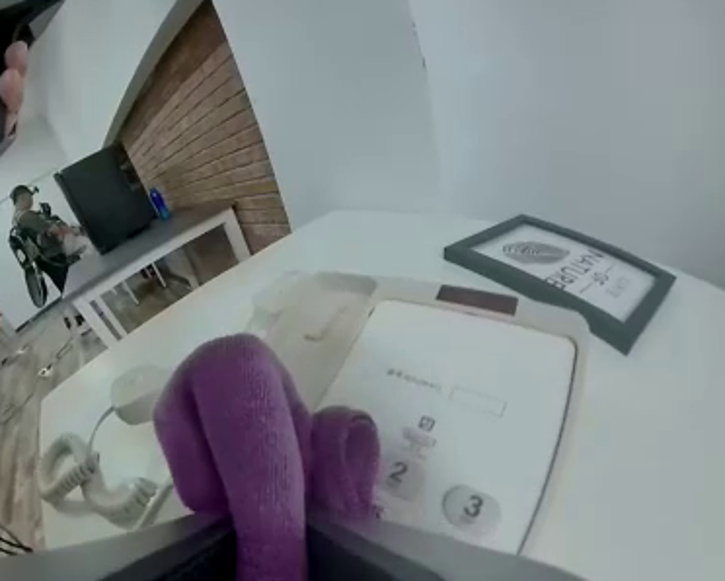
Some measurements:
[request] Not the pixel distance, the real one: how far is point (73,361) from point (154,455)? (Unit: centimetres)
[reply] 300.2
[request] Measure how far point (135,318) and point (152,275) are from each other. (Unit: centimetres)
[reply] 87.4
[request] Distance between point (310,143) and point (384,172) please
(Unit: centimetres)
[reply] 17.3
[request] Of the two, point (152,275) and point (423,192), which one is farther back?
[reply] point (152,275)
